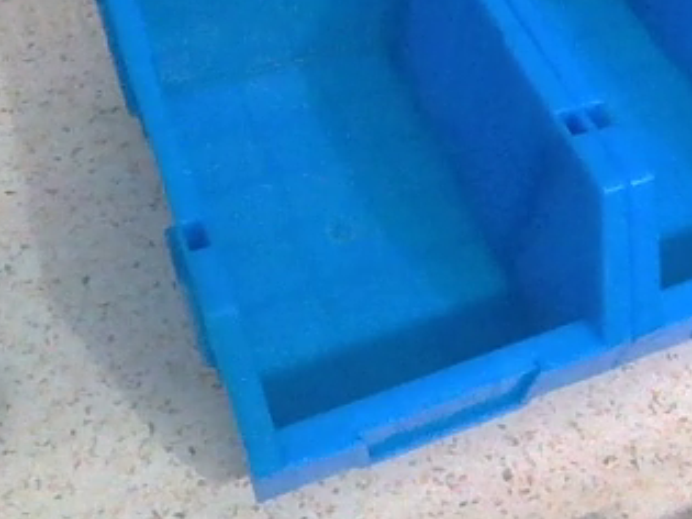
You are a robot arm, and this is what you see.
The camera sees point (172, 476) at a depth of 36 cm.
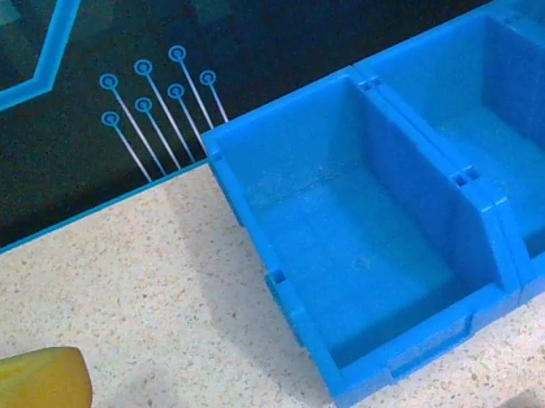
The camera sees point (432, 367) at a depth of 38 cm.
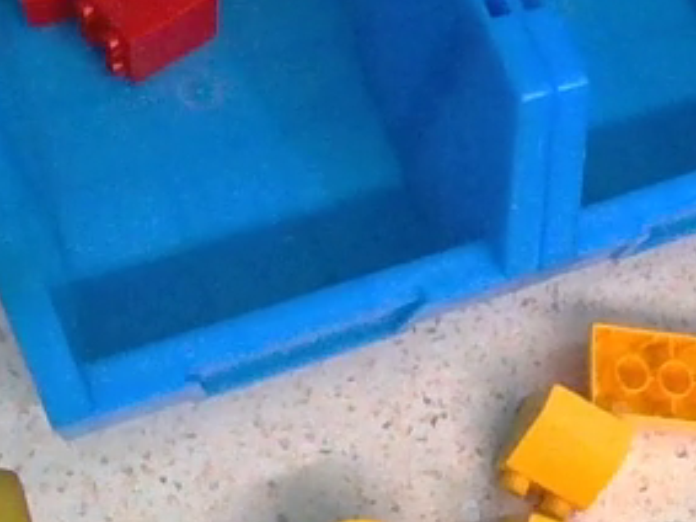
The camera sees point (355, 222) at a depth of 35 cm.
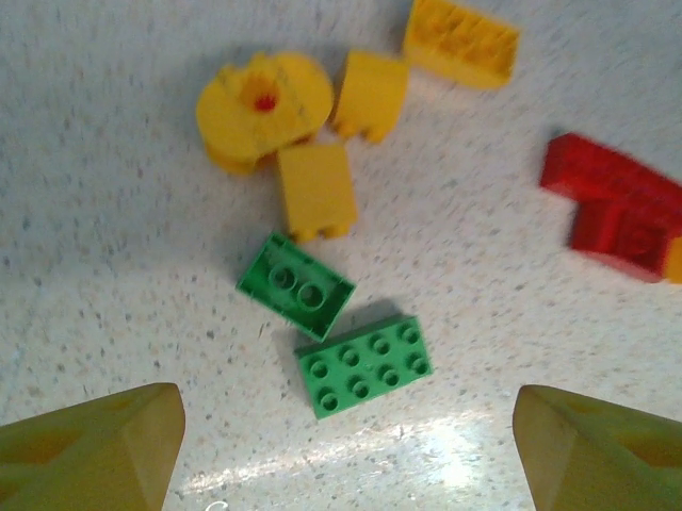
The camera sees point (504, 36) at a depth of 23 cm.
